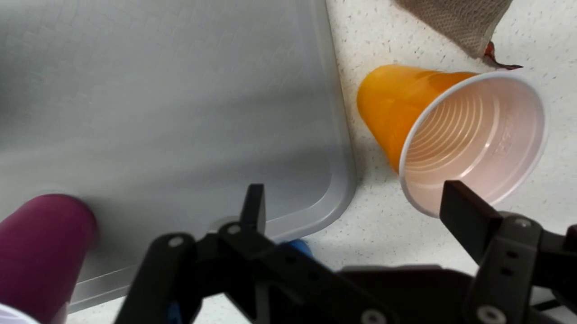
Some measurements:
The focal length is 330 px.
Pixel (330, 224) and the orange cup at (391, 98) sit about 15.1 cm from each other.
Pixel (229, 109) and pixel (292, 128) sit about 5.7 cm from each other.
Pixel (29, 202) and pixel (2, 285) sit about 10.5 cm from each other.
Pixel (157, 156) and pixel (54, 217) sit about 8.5 cm from each other.
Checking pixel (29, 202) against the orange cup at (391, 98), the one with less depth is the orange cup at (391, 98).
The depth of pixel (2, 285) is 18.1 cm.
